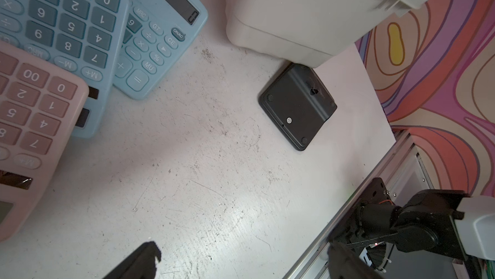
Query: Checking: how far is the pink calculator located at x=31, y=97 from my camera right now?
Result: 16.0 cm
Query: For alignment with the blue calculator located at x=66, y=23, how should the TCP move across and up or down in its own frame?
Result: left 15.9 cm / up 10.7 cm
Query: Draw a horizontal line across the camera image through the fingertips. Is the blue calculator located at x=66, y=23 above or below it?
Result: above
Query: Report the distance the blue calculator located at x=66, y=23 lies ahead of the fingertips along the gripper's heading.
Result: 13.7 cm
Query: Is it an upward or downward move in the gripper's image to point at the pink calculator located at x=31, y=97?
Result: up
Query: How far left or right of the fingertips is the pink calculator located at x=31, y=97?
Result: left 18.1 cm
